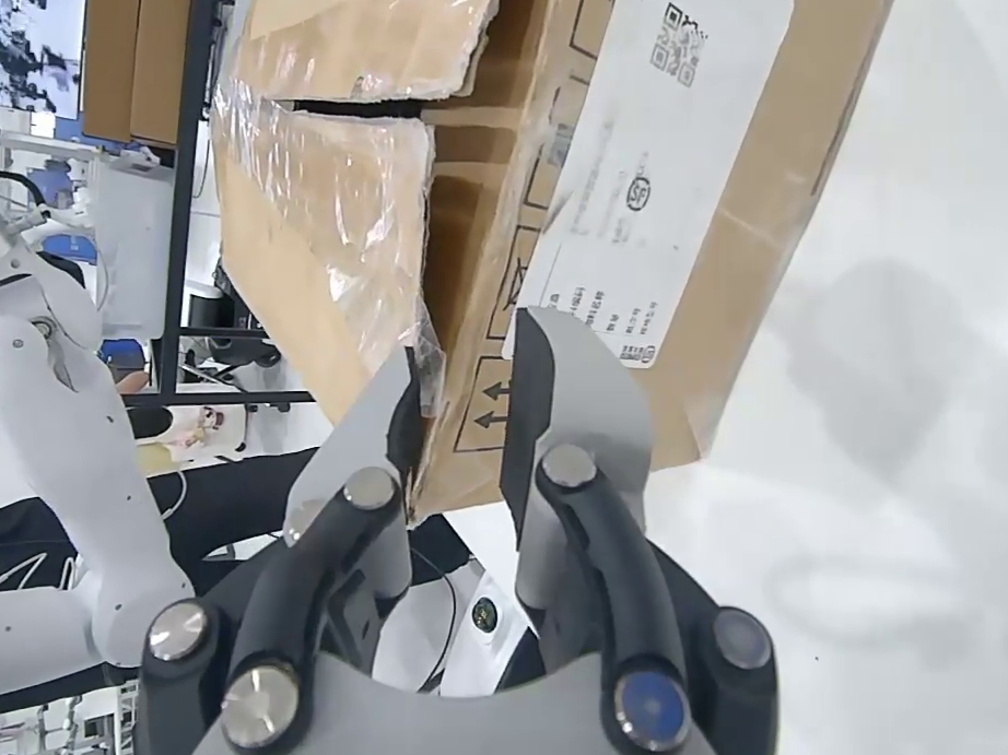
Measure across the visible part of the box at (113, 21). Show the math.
Actual span ≈ 6.7 cm
Edge pixels: (85, 19), (137, 24)
Span in the image = sqrt((137 - 85)^2 + (24 - 19)^2) = 52 px
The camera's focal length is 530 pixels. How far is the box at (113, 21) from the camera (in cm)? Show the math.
Distance from the camera = focal length * actual span / span in the image = 530 * 6.7 / 52 = 68.3 cm
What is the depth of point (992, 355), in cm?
17.5
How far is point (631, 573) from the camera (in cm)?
6.8
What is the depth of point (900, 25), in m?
0.197
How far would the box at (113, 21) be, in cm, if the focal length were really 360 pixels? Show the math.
Distance from the camera = focal length * actual span / span in the image = 360 * 6.7 / 52 = 46.4 cm
